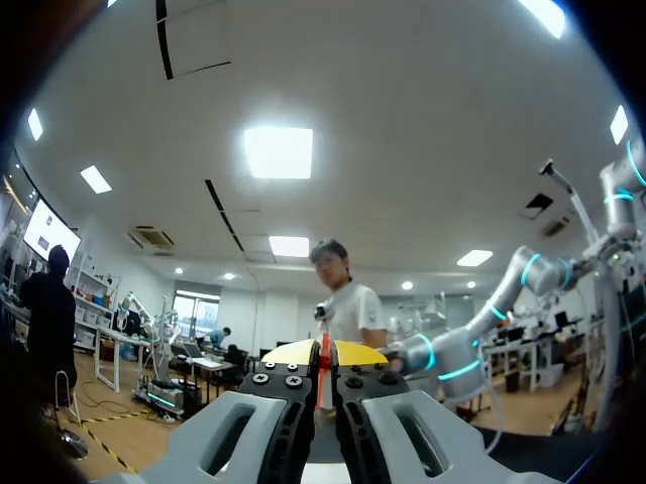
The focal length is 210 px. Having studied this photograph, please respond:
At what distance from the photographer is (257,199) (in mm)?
2336

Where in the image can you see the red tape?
[323, 386]

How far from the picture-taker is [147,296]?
382.4 cm

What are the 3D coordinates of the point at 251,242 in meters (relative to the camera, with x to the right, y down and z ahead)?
(-1.202, -0.105, 3.237)

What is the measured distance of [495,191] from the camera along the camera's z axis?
79.58 inches

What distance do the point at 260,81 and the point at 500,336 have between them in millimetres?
7207

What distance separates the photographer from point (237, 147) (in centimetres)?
167.5

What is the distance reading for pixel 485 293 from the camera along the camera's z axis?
526.0cm

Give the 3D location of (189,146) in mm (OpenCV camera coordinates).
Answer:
(-1325, -981, 1557)

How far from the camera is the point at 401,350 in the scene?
44.3 centimetres

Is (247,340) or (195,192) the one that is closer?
(195,192)

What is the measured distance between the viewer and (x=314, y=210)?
254.0 centimetres

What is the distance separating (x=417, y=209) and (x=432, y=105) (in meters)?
1.401

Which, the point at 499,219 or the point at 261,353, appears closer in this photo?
the point at 499,219

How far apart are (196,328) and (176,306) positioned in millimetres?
950

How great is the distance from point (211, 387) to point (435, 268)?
494.0cm

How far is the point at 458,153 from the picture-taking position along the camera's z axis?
1.655 meters

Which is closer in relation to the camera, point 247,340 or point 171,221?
point 171,221
